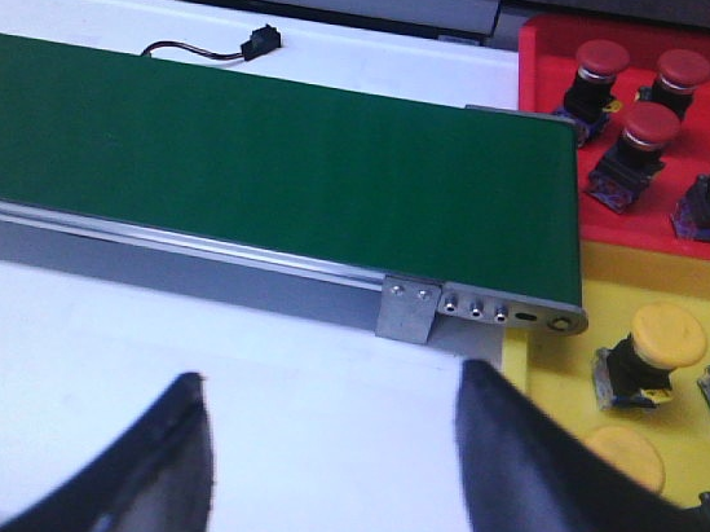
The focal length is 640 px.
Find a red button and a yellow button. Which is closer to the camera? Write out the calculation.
Red button: at (602, 57), depth ≈ 46.8 cm
Yellow button: at (667, 335), depth ≈ 33.2 cm
Compare the depths: 33.2 < 46.8
Answer: yellow button
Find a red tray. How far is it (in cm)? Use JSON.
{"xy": [550, 38], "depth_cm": 57.6}
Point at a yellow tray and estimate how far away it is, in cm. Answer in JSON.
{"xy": [550, 368], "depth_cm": 40.3}
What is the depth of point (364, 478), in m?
0.361
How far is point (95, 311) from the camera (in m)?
0.423
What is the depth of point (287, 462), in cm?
36.6
